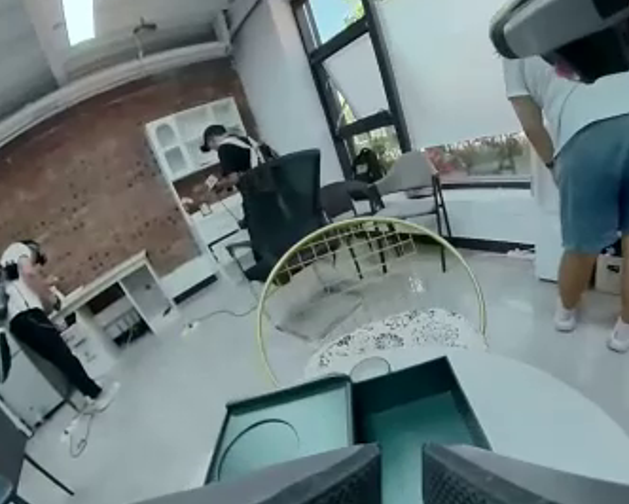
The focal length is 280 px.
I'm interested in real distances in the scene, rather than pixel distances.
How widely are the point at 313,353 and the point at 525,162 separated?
1975 millimetres

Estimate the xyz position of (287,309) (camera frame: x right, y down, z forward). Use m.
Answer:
(-0.215, 0.428, 2.171)

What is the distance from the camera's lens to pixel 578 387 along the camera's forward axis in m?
0.678

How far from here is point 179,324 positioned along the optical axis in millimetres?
2899

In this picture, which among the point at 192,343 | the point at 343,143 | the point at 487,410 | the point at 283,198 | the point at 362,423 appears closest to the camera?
the point at 487,410

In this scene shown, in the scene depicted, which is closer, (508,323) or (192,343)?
(508,323)

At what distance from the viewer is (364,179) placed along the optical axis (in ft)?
9.531

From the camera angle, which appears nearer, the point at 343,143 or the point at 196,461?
the point at 196,461

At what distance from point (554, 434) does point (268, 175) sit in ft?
4.581

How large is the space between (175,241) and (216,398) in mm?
2433

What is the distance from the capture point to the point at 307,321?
1892mm

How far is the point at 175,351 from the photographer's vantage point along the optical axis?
2.384 metres

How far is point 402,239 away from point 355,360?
2058 mm

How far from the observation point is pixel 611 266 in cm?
92.5

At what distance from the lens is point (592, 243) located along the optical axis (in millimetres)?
720

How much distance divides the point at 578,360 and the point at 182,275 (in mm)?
3910

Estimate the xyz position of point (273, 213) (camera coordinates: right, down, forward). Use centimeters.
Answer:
(-20.3, -19.4, 148.3)

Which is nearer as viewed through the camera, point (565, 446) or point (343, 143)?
point (565, 446)

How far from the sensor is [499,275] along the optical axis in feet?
4.971

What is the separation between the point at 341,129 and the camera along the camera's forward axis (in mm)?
3054

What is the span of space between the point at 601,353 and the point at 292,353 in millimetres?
1598

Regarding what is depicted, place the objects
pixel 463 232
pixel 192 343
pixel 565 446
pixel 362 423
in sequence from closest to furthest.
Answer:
1. pixel 565 446
2. pixel 362 423
3. pixel 463 232
4. pixel 192 343

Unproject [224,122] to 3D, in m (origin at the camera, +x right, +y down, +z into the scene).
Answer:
(-1.083, -1.514, 3.390)
